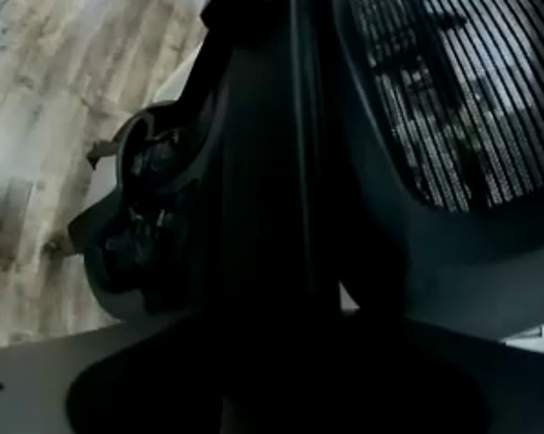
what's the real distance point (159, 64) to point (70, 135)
Roughly 52.3 centimetres
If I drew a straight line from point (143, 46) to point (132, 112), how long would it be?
Roughly 34.0 centimetres
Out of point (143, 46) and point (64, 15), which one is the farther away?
Point (143, 46)
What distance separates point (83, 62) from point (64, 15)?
Roughly 23.8 centimetres
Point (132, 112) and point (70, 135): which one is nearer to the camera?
Point (70, 135)
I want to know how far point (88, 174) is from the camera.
Roughly 83.5 centimetres
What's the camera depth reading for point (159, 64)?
Roughly 106.0 centimetres
